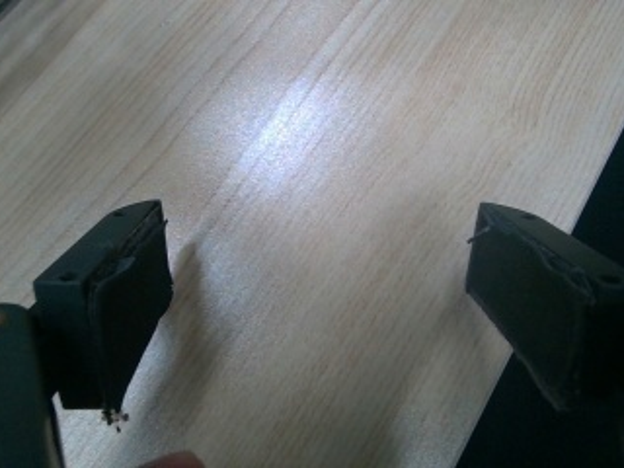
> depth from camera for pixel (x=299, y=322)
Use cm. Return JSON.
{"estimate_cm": 11.1}
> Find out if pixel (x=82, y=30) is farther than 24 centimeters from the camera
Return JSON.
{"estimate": false}
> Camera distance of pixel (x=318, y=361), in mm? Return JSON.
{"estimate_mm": 109}
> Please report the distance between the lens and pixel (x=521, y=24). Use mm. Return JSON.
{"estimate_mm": 140}
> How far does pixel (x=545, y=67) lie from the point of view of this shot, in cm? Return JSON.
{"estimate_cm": 13.6}
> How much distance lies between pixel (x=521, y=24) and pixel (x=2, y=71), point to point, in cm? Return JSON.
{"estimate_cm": 16.3}
